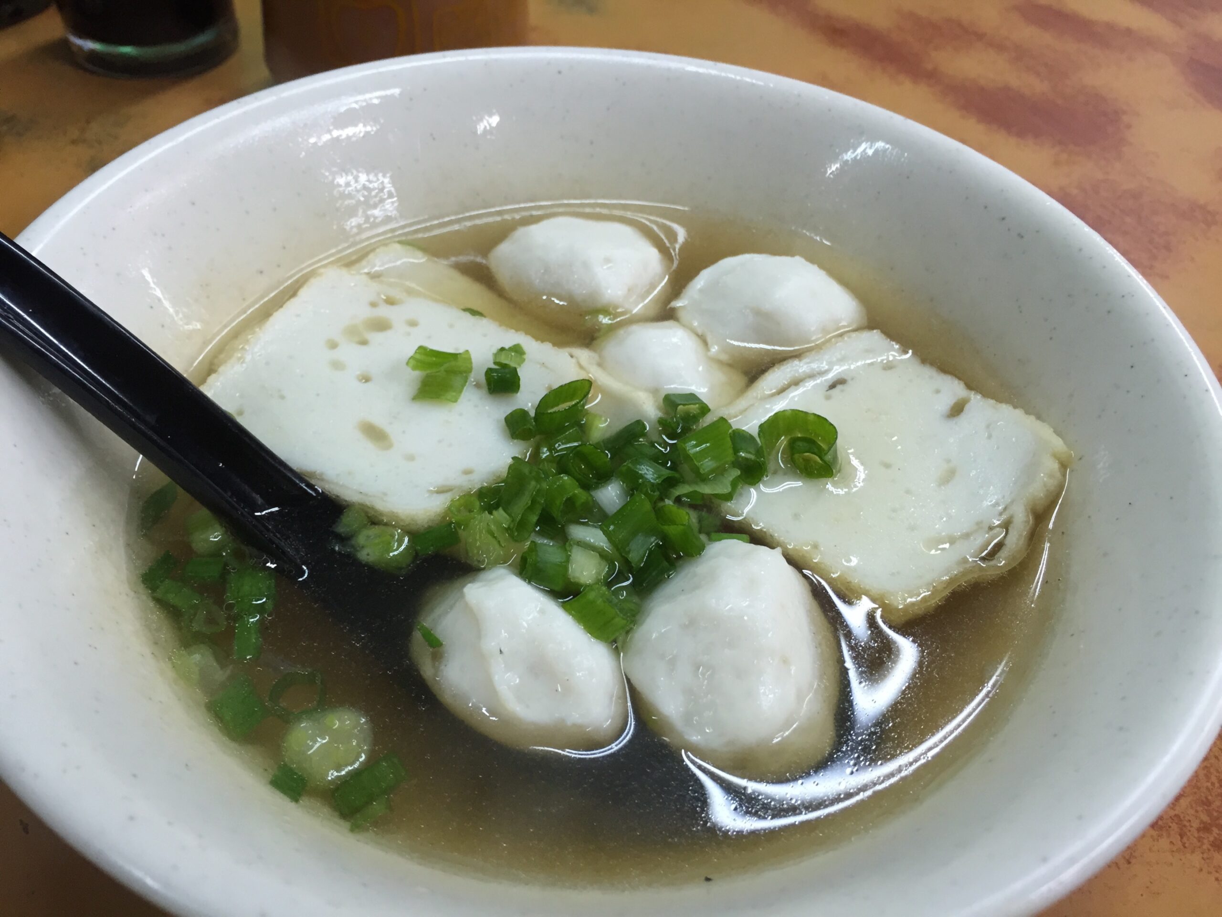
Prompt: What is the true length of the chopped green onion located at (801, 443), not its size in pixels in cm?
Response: 1.2

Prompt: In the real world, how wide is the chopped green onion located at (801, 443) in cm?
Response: 0.9

